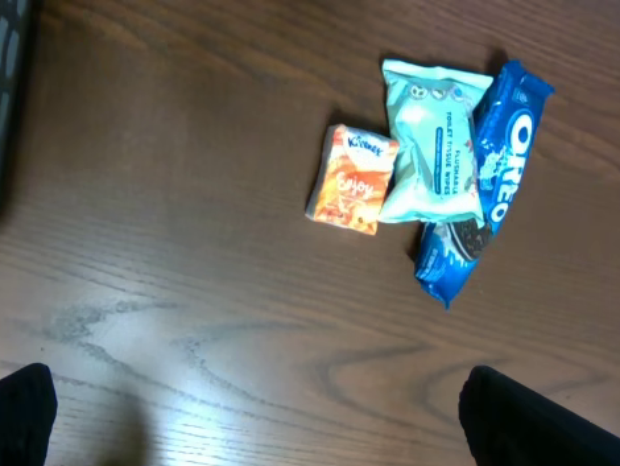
> my fingertips and the Oreo packet at column 455, row 242: how far apart (millimetres)? Leave out the unit.
287
> my fingertips and the teal packet at column 434, row 94: how far apart (millimetres)? Leave out the unit.
287
